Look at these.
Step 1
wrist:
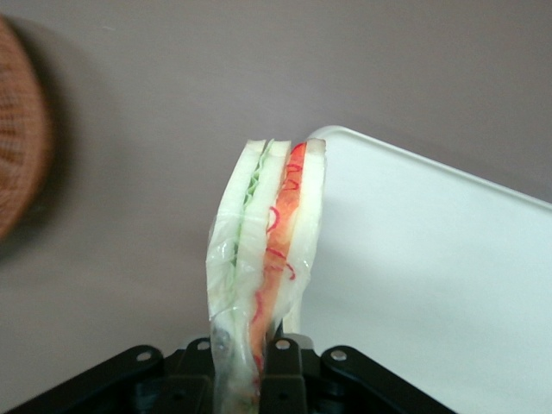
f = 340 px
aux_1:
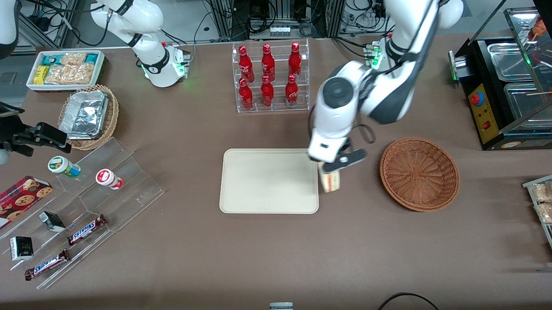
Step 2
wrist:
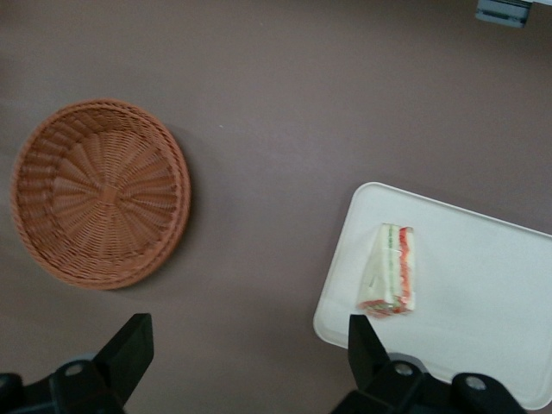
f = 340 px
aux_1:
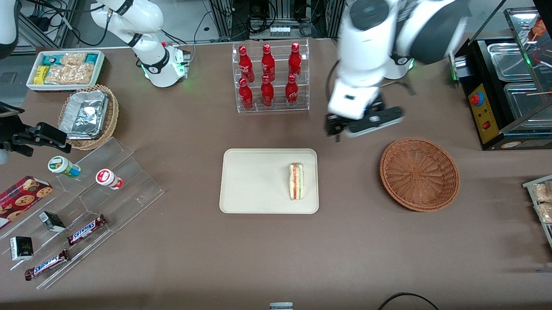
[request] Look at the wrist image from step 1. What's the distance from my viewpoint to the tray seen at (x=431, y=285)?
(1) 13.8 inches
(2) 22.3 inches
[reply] (1)
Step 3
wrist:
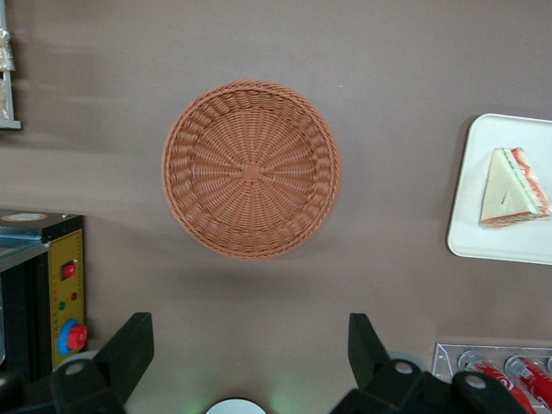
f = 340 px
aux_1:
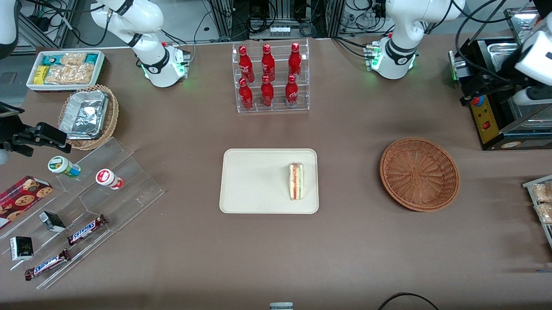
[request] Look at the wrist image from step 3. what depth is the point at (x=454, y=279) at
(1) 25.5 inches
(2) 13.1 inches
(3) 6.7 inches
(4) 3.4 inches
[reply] (1)
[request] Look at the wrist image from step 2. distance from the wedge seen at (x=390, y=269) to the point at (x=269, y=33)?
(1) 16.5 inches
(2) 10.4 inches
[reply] (1)
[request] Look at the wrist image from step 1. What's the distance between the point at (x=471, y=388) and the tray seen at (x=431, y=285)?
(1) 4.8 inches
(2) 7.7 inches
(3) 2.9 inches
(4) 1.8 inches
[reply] (1)
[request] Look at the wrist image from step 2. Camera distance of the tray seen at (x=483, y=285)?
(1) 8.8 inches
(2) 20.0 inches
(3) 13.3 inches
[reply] (2)
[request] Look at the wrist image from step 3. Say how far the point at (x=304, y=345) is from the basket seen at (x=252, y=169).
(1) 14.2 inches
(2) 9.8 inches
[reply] (1)
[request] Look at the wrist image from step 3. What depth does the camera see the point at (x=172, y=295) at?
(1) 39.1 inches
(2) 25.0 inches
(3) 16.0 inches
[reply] (2)
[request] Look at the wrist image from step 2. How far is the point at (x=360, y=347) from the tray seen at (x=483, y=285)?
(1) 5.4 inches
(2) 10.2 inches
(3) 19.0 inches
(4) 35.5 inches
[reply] (3)
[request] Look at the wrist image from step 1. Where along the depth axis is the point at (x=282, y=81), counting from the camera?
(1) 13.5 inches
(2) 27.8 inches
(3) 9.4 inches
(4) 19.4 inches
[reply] (1)
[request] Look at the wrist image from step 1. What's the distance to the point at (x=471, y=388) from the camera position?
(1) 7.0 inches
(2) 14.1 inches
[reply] (2)
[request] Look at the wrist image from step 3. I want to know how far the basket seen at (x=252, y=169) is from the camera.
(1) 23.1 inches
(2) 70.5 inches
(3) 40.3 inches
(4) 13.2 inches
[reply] (1)
